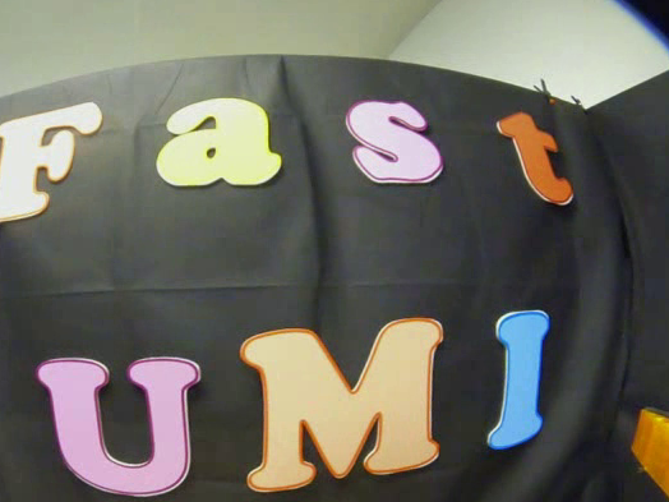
The distance between the lens and the spot at x=190, y=354 is 613 millimetres.
Between the spot at x=324, y=142 and the spot at x=114, y=312, the greater distance from the camera belongs to the spot at x=324, y=142.
Out of the spot at x=174, y=368 and the spot at x=425, y=285, the one further from the camera is the spot at x=425, y=285.
In this image, the depth of the spot at x=245, y=317 is roughly 649 millimetres.
The spot at x=428, y=305 lies at roughly 731 millimetres from the camera.
As the crow flies, the spot at x=190, y=354 to the spot at x=428, y=305 is 431 millimetres.
